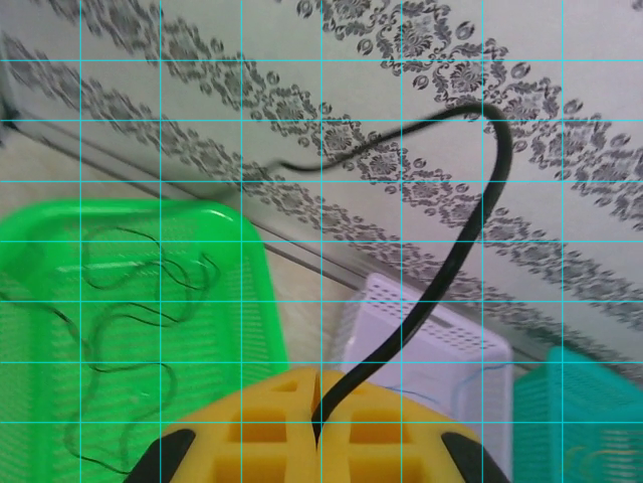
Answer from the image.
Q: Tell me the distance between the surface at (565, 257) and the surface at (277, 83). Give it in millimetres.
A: 411
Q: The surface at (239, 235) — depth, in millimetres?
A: 459
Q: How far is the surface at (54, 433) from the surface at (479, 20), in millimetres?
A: 530
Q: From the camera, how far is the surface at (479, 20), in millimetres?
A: 303
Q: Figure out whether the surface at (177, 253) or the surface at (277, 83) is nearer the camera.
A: surface at (277, 83)
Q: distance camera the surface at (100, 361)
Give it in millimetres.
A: 424
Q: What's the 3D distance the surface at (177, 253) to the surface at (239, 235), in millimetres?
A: 96
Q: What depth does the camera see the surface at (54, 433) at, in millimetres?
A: 383
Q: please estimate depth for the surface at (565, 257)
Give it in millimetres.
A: 498
